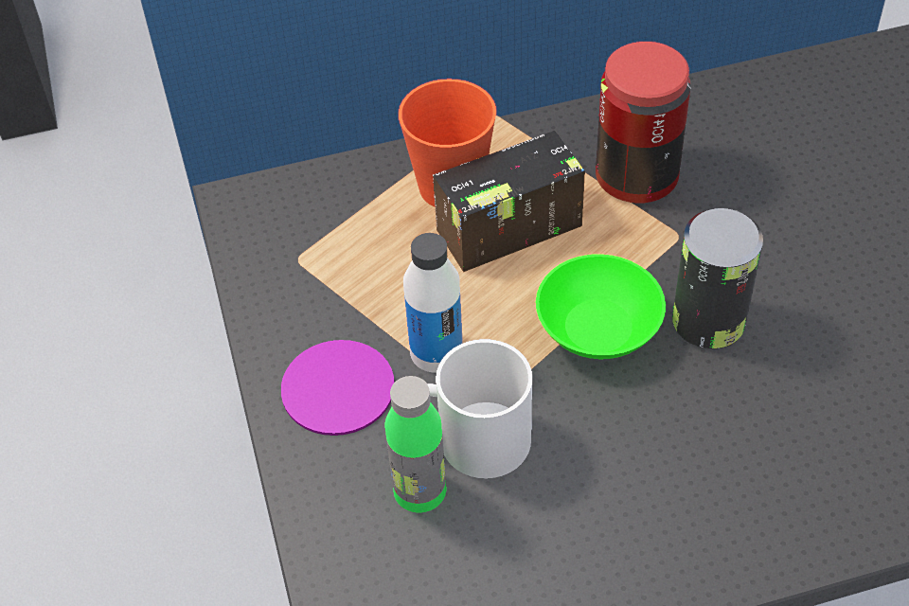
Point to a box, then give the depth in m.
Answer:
(508, 200), 1.274 m

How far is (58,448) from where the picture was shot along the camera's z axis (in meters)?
2.209

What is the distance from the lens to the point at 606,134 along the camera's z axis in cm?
131.8

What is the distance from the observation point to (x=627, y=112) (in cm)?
127.4

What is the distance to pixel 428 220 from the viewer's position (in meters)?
1.365

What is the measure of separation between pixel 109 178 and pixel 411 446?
1643mm

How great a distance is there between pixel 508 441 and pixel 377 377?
0.519 feet

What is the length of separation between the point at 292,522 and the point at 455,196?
0.331m

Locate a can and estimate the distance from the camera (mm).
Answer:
(716, 277), 1175 mm

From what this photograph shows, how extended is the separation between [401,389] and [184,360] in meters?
1.307

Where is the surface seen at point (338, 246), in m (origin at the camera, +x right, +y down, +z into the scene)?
(-0.112, -0.054, 1.347)

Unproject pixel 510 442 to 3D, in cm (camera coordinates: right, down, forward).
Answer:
(4.6, 11.4, 114.8)

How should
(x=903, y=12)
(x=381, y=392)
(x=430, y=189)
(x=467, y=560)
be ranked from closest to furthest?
(x=467, y=560)
(x=381, y=392)
(x=430, y=189)
(x=903, y=12)

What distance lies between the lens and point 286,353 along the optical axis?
1270 millimetres

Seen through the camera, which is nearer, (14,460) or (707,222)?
(707,222)

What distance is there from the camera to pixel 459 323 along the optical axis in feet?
4.000

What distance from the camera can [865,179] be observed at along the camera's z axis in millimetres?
1379

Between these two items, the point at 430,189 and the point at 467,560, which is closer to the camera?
the point at 467,560

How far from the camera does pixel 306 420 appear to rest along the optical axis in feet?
3.997
